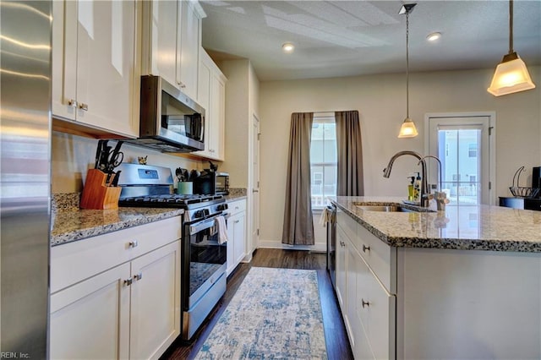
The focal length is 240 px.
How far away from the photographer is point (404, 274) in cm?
78

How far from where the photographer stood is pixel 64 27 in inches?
42.0

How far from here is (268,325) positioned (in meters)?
1.80

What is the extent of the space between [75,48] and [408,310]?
1739 millimetres

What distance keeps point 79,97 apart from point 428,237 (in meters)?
1.58

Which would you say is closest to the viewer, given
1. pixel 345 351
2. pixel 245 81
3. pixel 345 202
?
pixel 345 351

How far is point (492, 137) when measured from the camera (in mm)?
3584

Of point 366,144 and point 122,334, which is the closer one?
point 122,334

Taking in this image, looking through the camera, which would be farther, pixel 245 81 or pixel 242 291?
pixel 245 81

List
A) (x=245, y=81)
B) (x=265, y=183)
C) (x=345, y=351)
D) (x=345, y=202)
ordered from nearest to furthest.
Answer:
1. (x=345, y=351)
2. (x=345, y=202)
3. (x=245, y=81)
4. (x=265, y=183)

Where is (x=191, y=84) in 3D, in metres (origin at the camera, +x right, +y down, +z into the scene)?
(-0.73, -0.88, 2.23)

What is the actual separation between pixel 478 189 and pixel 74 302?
15.5ft

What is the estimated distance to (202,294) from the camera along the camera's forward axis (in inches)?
69.6

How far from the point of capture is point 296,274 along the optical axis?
9.30ft

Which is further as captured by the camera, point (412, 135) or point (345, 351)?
point (412, 135)

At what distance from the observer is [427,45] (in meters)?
2.97

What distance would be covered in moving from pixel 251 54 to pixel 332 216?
235 cm

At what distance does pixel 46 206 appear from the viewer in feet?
1.83

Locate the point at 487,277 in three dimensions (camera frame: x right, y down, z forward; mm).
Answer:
(662, 298, 738)

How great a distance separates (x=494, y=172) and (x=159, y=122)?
4513 millimetres

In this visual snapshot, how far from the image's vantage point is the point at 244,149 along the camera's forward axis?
3.30 meters

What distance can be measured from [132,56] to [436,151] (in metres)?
4.05

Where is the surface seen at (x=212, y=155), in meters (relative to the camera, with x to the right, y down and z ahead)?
(-0.69, -0.29, 2.90)
